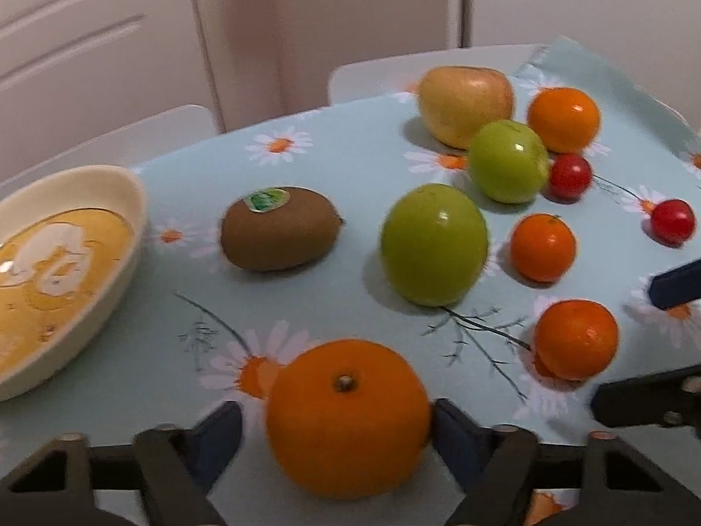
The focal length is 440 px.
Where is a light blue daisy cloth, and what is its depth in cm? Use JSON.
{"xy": [166, 360], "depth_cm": 20.3}
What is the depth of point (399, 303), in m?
0.214
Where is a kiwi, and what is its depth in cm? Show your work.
Position in the image: (275, 229)
Edges: (220, 234), (342, 223)
Size in pixels = √((342 - 220)² + (234 - 223)²) = 122 px
True size ≈ 6.4 cm
Distance = focal length × true size / size in pixels = 440 × 6.4 / 122 = 23.1 cm
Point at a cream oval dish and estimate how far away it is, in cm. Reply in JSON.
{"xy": [25, 287], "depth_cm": 23.8}
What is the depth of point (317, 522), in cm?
14.9
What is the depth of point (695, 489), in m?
0.132
